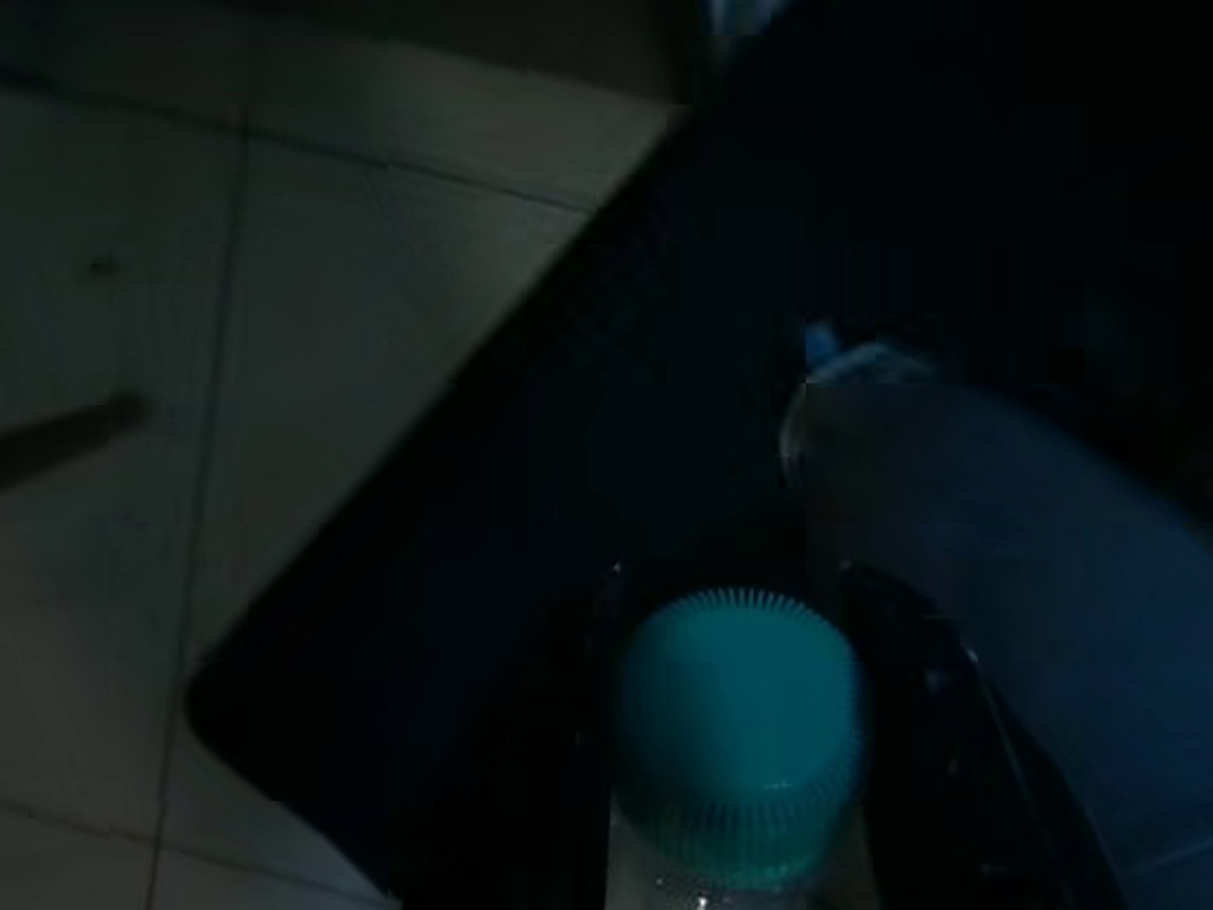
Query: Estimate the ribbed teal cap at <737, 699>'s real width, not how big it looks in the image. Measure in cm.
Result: Approximately 2.4 cm
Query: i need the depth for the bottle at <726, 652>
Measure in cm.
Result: Approximately 8.8 cm
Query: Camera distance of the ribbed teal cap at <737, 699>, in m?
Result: Approximately 0.085 m
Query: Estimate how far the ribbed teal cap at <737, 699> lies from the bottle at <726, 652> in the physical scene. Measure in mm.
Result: Approximately 5 mm
